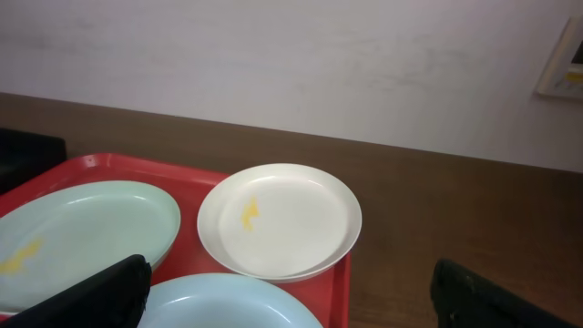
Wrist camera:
camera-to-point (66, 32) distance	616 mm
viewer distance to point (400, 277)	313 mm
depth of point (433, 156)	588 mm
point (100, 149) distance from lens	501 mm
point (260, 201) depth (from camera)	381 mm
true distance point (223, 183) to point (100, 149)	269 mm
dist point (400, 277) to point (260, 201)	183 mm
depth reading for point (223, 183)	384 mm
